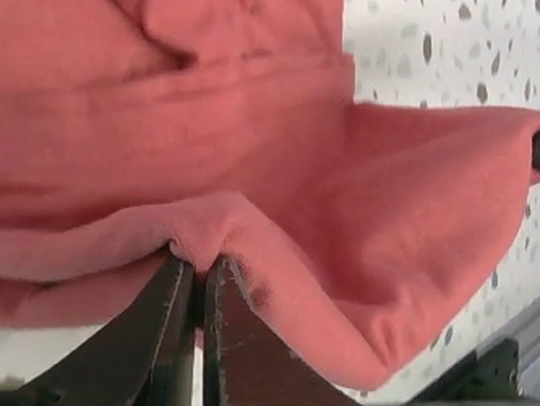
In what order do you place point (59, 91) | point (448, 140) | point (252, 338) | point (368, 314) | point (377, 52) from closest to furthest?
point (252, 338) < point (368, 314) < point (59, 91) < point (448, 140) < point (377, 52)

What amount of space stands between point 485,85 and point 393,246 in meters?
0.334

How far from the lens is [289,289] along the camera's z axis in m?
0.171

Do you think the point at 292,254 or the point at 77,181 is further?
the point at 77,181

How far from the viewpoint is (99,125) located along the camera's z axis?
0.250 meters

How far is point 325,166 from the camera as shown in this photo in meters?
0.336

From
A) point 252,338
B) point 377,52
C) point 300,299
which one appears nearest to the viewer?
point 252,338

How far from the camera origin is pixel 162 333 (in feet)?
0.311

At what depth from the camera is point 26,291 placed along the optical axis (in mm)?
216

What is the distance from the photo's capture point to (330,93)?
1.163 feet

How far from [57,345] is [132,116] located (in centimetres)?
10.3

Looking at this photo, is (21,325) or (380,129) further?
(380,129)

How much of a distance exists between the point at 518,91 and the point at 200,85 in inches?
15.69

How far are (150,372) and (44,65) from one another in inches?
7.37

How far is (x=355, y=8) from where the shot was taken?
38.7cm

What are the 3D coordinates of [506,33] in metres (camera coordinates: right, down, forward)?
(0.205, -0.147, 0.548)

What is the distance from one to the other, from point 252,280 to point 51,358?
0.486 ft

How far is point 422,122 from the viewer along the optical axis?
30.6cm

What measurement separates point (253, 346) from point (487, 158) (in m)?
0.194

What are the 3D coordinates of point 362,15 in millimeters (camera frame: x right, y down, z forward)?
(58, -118, 394)

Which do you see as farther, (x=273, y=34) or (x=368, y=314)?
(x=273, y=34)

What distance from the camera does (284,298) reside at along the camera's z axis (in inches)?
6.64

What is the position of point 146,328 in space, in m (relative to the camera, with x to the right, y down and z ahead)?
(-0.019, 0.019, 0.097)
